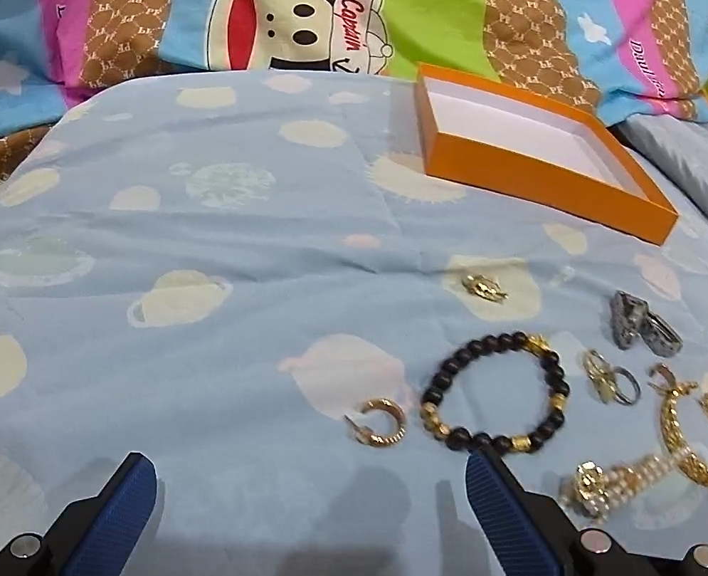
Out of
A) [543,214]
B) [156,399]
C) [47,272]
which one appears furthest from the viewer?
[543,214]

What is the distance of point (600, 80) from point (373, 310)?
540 mm

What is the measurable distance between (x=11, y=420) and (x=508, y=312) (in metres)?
0.22

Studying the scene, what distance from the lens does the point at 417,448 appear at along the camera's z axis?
5.64 inches

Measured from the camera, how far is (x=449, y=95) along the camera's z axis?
429 millimetres

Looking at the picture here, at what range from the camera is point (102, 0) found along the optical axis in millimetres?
401

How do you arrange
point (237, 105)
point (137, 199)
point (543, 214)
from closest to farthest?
point (137, 199) → point (543, 214) → point (237, 105)

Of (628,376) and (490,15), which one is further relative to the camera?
(490,15)

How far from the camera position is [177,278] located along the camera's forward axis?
18.2 centimetres

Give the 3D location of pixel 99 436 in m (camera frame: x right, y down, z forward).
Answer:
(-0.085, 0.049, 0.123)

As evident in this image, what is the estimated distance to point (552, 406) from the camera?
0.532 ft

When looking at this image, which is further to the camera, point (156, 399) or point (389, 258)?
point (389, 258)

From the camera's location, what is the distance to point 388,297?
0.19m

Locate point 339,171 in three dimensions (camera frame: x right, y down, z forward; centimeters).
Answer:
(-0.8, -7.3, 26.8)

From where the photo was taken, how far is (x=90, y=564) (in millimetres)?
61

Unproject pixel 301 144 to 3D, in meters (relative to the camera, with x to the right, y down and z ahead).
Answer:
(-0.034, -0.099, 0.289)

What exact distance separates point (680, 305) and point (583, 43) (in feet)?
1.58

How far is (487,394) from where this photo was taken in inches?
6.48

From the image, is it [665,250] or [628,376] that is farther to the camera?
[665,250]

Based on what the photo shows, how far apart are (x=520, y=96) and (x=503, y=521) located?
0.45 meters

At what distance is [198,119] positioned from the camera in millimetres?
304

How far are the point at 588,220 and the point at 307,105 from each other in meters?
0.24

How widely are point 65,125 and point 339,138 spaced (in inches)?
9.07
